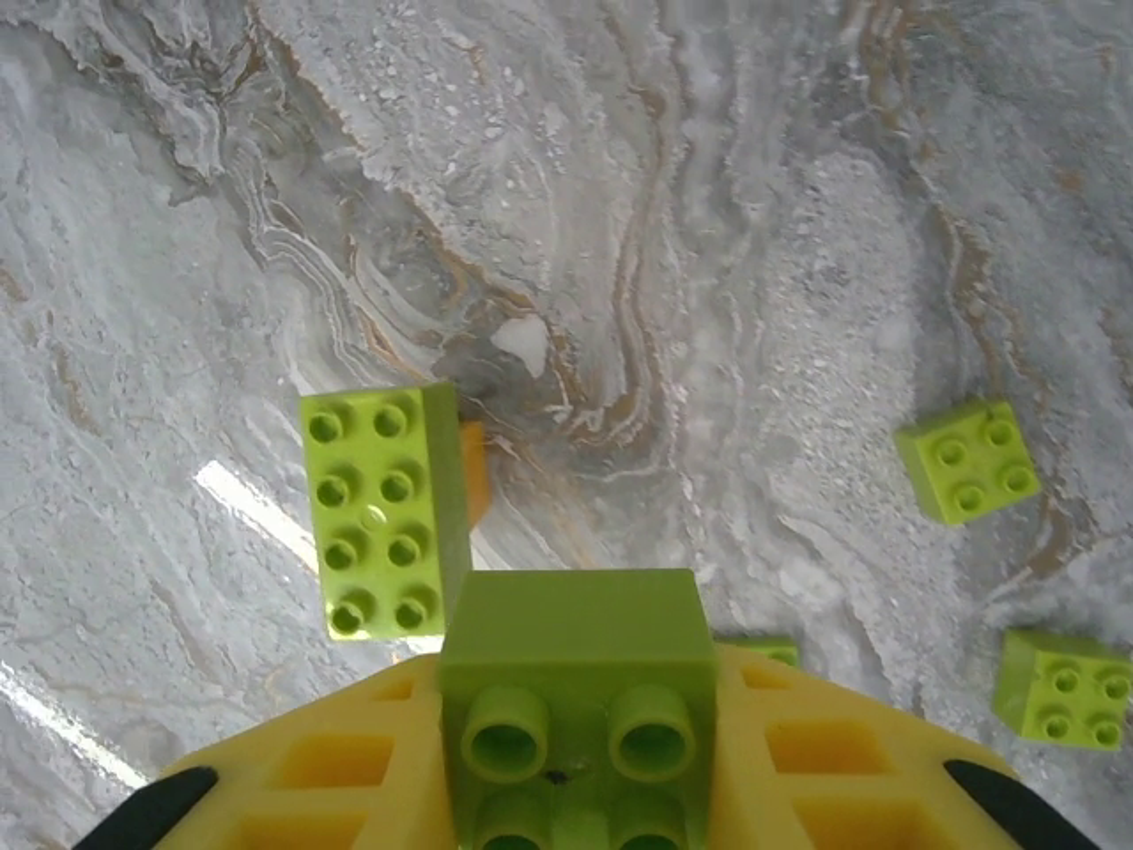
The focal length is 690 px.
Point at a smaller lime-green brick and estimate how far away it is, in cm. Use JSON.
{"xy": [1064, 689], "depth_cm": 22.7}
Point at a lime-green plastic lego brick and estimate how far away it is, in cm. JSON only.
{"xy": [576, 677], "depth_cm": 7.4}
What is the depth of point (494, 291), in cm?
24.1
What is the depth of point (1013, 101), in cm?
22.5
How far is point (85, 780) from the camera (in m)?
0.27
